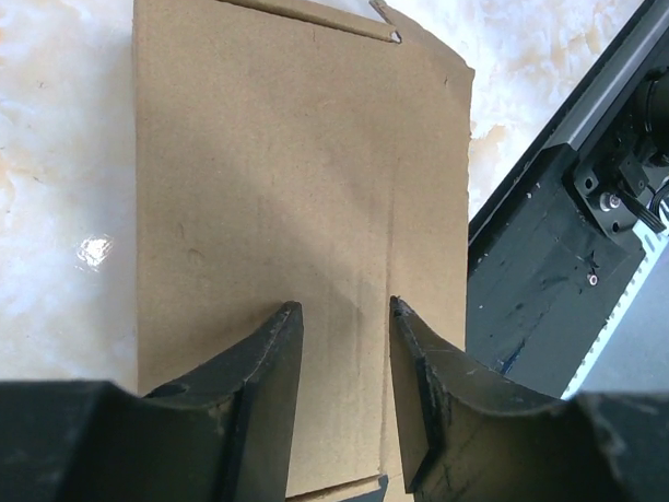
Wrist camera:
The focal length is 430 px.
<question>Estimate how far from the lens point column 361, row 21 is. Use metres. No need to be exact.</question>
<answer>0.16 m</answer>
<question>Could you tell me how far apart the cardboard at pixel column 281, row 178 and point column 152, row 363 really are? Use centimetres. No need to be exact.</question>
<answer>7 cm</answer>
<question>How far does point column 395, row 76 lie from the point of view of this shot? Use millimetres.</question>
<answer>164 mm</answer>
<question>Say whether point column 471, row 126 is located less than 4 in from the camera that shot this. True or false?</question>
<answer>false</answer>
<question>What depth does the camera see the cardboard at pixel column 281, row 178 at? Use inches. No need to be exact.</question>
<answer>6 in</answer>
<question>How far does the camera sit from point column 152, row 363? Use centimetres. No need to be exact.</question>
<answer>13 cm</answer>
